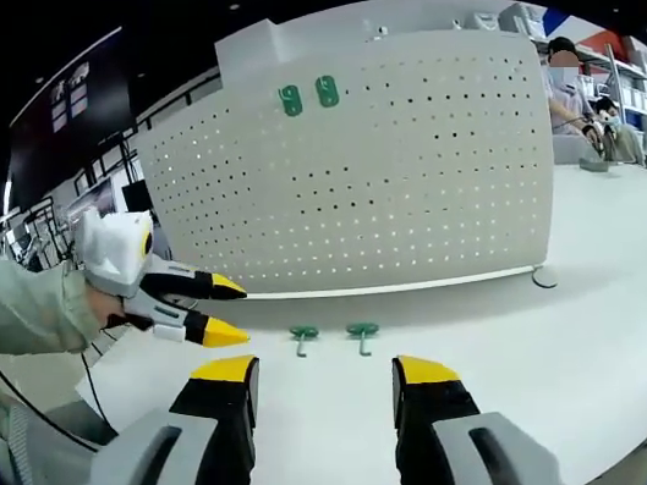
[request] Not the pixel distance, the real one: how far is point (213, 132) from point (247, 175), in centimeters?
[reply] ~9.2 cm
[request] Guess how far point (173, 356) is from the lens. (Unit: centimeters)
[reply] I'd say 35.5 cm.
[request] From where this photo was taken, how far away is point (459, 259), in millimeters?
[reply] Point (459, 259) sits about 360 mm away.
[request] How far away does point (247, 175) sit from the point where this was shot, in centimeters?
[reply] Its depth is about 37.4 cm.
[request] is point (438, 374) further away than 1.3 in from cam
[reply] yep
